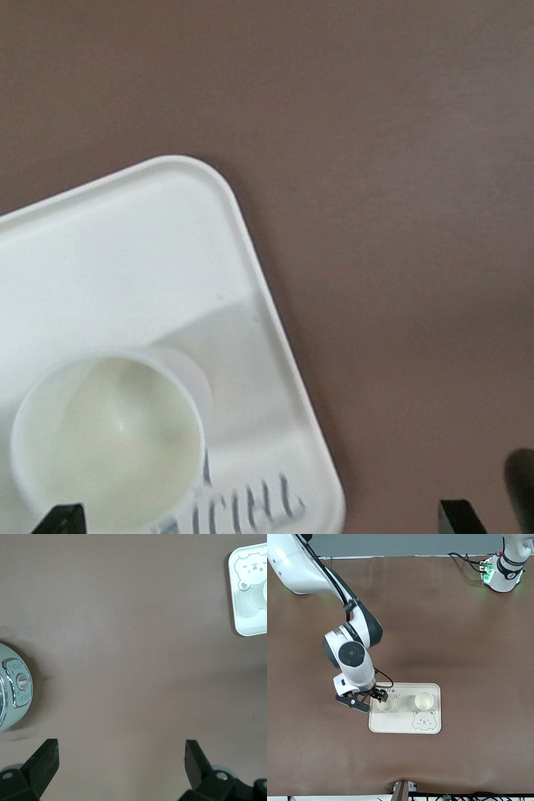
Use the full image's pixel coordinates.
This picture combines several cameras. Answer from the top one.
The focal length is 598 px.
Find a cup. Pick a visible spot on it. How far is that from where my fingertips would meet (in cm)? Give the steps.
Where the fingertips would meet: pixel (261, 510), depth ≈ 16.4 cm
Cup: pixel (108, 439), depth ≈ 30.7 cm
Forward = object depth − fingertip depth = 30.7 − 16.4 = 14.3 cm
Right of the fingertips ≈ -8.8 cm
Down from the fingertips ≈ 1.6 cm
Distance = √(forward² + right² + down²) = √(14.3² + (-8.8)² + 1.6²) = 16.9 cm
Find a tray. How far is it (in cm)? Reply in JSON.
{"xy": [37, 277], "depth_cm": 30.4}
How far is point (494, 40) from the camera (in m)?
0.301
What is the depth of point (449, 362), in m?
0.309
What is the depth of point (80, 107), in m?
0.305
